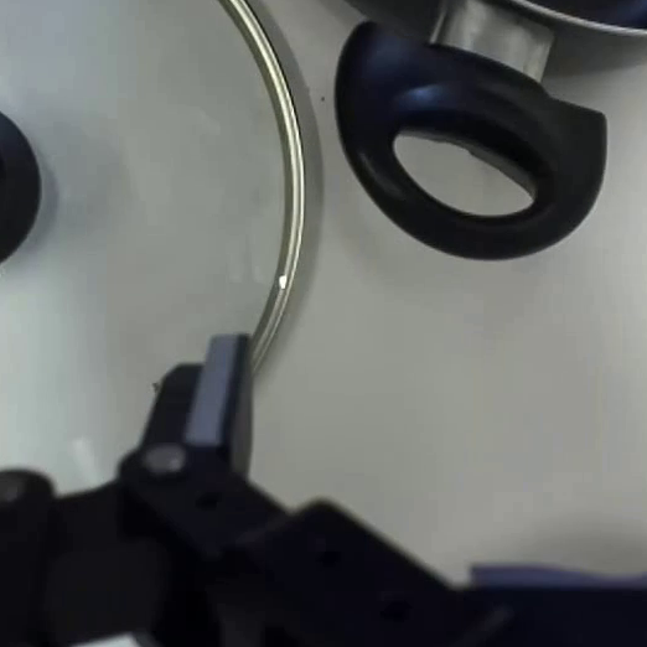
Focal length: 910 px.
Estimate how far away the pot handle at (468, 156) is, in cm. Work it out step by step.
Actual size: about 7.6 cm
Edge pixels: (335, 105), (593, 204)
Size in the image = sqrt((593 - 335)^2 + (204 - 105)^2) = 276 px
Distance = focal length * actual size / size in the image = 910 * 7.6 / 276 = 25.1 cm
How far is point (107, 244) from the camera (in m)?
0.34
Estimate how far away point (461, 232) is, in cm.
24.8
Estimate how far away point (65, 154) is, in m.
0.33
